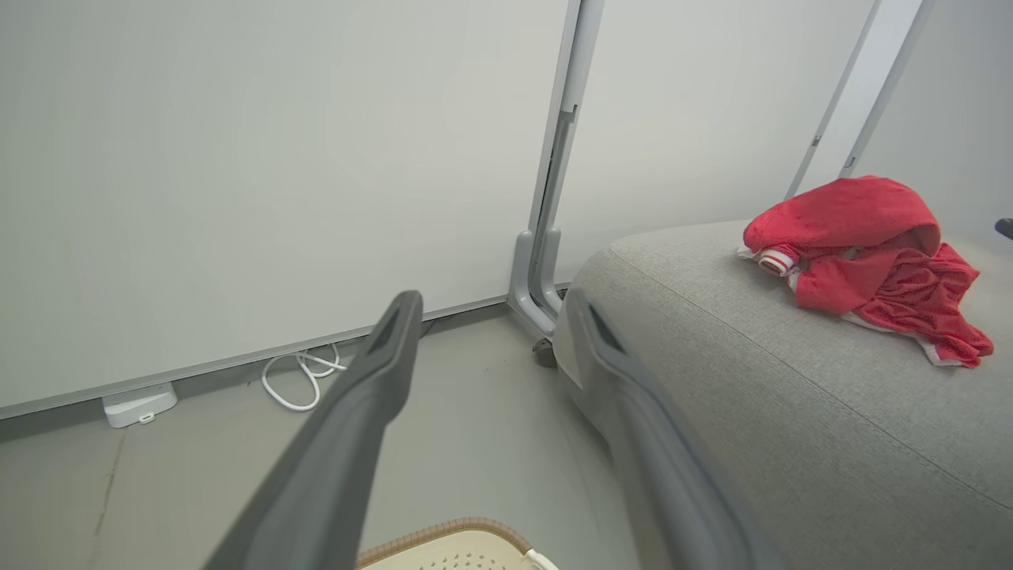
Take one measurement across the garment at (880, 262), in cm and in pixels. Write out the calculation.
Real size ~ 14.3 cm
Endpoints: (855, 322), (911, 190)
Size in pixels = sqrt((911 - 855)**2 + (322 - 190)**2) = 143 px
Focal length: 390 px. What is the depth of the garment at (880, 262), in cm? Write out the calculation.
Distance from the camera = focal length * real size / size in pixels = 390 * 14.3 / 143 = 39.0 cm
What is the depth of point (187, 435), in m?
0.58
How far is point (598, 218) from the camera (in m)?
0.94
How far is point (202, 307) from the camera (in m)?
0.57
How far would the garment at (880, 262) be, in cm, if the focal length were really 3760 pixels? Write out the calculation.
Distance from the camera = focal length * real size / size in pixels = 3760 * 14.3 / 143 = 376.0 cm
